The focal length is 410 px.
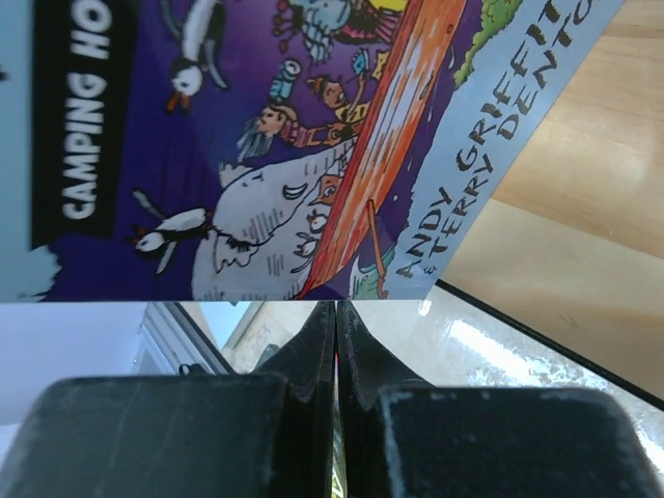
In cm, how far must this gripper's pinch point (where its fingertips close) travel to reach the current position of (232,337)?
40.0

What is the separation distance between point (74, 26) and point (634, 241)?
142 millimetres

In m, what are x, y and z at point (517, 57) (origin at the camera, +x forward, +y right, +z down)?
(0.096, 0.042, -0.047)

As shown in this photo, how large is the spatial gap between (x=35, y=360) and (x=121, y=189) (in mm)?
732

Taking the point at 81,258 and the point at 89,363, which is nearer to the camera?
the point at 81,258

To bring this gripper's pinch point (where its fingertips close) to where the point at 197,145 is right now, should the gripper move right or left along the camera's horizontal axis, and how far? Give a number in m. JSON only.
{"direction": "left", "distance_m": 0.024}

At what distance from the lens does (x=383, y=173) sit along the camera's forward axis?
4.00 inches

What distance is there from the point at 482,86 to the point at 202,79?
2.59 inches

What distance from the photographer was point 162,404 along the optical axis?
0.032 meters

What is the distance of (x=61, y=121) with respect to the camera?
6.0 cm

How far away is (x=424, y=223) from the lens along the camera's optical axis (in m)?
0.123

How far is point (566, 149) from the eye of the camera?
0.134 metres

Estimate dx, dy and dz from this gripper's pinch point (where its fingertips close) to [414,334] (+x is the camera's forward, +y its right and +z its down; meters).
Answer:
(0.208, 0.066, 0.051)

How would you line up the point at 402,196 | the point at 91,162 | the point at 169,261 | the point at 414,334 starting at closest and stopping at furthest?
the point at 91,162 → the point at 169,261 → the point at 402,196 → the point at 414,334

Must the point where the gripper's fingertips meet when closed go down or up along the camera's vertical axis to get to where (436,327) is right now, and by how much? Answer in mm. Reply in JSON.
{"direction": "down", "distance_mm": 43}

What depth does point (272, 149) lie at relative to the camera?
8.2 centimetres

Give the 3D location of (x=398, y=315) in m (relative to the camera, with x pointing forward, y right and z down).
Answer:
(0.370, 0.053, 0.055)

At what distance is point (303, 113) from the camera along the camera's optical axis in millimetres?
80

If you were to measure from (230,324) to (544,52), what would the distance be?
47.4cm

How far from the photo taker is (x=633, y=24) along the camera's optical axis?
125 millimetres

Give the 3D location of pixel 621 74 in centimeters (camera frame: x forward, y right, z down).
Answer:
(12.5, 8.7, -5.6)

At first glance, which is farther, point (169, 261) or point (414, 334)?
point (414, 334)

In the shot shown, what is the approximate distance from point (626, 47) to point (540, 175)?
4.5cm

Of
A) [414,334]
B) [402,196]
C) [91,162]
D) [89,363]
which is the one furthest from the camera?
[89,363]

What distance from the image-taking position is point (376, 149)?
96mm

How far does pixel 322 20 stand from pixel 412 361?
12.70 inches
